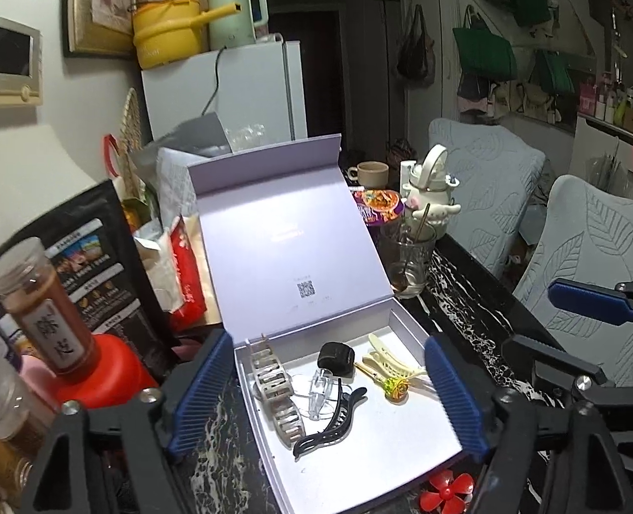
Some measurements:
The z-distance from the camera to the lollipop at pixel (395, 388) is 31 cm.
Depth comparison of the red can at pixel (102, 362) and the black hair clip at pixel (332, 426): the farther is the black hair clip.
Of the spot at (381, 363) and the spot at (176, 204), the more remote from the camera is the spot at (176, 204).
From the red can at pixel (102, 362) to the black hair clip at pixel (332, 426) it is 24 cm.
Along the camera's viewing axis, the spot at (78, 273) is 25 cm out.
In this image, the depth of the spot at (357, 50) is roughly 290 cm.
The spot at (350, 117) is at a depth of 356 cm.
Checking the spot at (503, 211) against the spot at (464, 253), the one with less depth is the spot at (464, 253).
